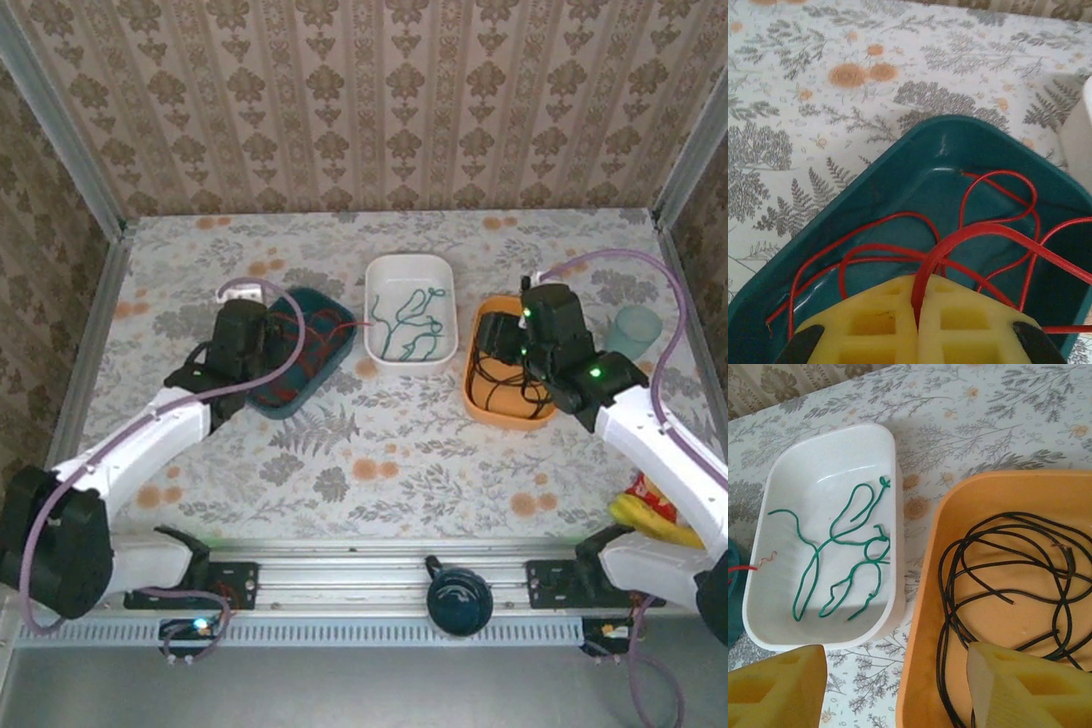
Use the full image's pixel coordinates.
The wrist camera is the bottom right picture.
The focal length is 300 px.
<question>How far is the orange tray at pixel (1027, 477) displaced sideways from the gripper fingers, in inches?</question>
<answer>right by 4.4</answer>
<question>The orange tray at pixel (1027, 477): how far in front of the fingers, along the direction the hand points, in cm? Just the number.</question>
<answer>17.6</answer>
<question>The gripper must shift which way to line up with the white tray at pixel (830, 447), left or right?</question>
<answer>left</answer>
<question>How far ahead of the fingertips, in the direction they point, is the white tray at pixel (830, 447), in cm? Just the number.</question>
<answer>31.2</answer>
